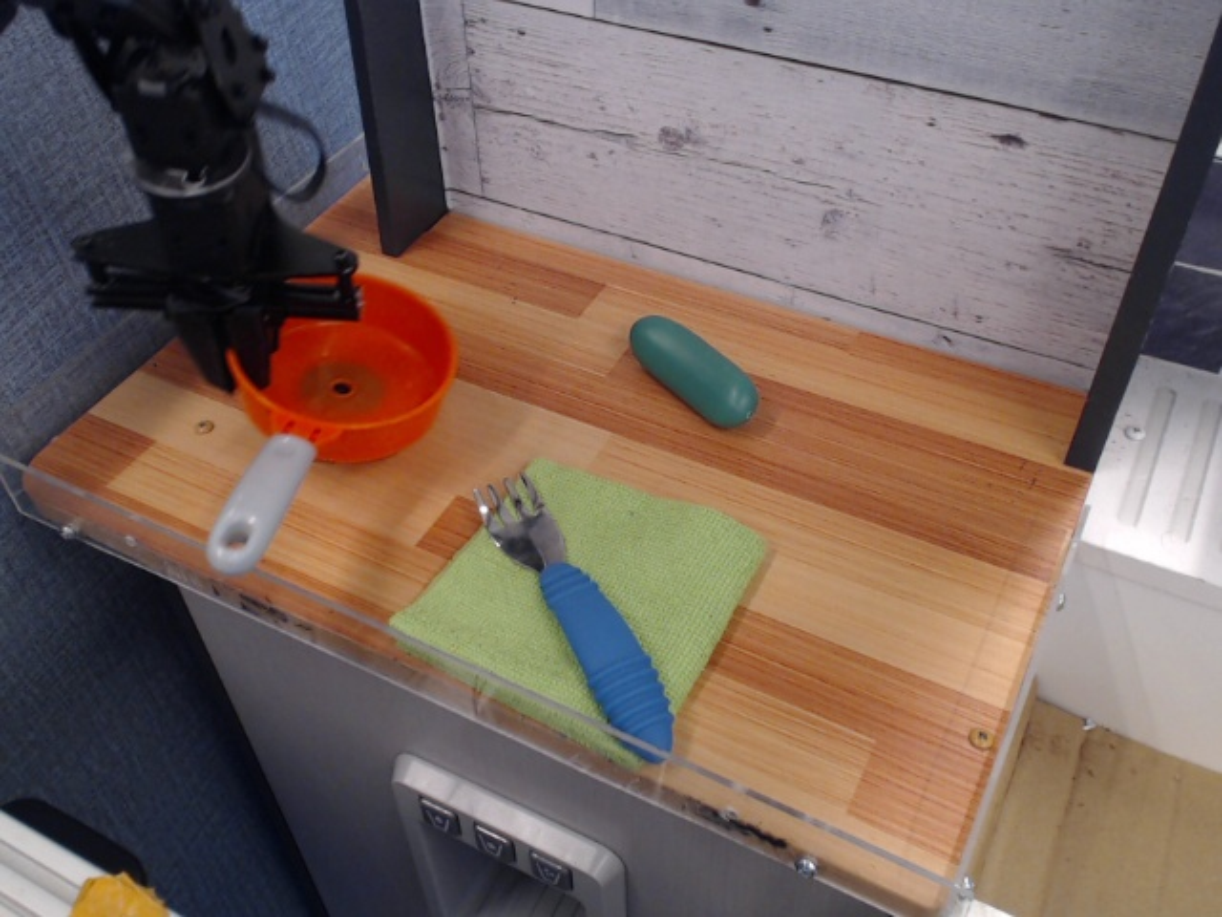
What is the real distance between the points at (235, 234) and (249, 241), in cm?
1.2
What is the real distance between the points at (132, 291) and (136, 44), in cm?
10.1
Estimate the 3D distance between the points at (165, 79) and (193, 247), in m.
0.068
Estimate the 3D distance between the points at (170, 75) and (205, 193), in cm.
3.9
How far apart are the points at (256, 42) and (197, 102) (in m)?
0.036
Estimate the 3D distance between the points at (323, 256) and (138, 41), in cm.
9.4
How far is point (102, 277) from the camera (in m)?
0.433
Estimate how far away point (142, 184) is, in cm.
38.1
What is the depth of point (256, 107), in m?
0.389
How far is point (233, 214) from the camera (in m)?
0.400
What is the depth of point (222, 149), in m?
0.383
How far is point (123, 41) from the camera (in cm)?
37.6
